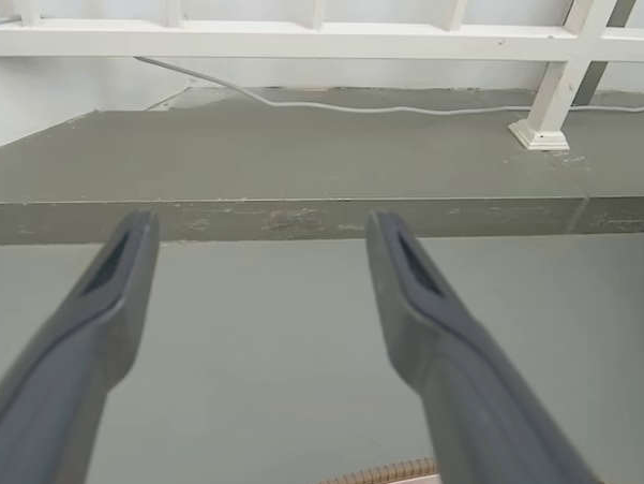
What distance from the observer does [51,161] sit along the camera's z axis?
71.6 cm

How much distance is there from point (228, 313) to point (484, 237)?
402 millimetres

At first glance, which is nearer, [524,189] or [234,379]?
[234,379]

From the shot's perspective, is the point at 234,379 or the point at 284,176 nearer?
the point at 234,379

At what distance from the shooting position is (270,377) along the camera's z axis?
60.0 centimetres

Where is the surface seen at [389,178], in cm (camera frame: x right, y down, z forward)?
(9.6, -9.4, 78.4)

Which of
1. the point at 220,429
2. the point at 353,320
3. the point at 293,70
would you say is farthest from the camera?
the point at 293,70

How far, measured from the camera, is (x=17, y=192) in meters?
0.657

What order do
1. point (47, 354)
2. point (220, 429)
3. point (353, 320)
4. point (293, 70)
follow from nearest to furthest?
point (47, 354)
point (220, 429)
point (353, 320)
point (293, 70)

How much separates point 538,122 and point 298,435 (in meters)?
0.624

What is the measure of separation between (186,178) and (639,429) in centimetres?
61.0

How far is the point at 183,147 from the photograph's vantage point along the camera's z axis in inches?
30.85

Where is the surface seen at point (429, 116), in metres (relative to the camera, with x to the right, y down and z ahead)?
(0.184, -0.221, 0.936)

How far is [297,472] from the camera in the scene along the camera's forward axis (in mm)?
527

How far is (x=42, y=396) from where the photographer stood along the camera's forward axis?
6.7cm

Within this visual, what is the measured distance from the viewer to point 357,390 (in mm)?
604

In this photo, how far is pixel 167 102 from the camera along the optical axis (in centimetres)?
88.3

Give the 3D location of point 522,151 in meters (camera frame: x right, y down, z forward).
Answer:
(0.316, -0.146, 0.880)

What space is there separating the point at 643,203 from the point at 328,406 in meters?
0.576

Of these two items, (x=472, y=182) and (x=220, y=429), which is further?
(x=472, y=182)

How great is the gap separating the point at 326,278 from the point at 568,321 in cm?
30.7

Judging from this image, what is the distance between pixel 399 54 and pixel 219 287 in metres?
0.403

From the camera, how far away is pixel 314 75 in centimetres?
97.3
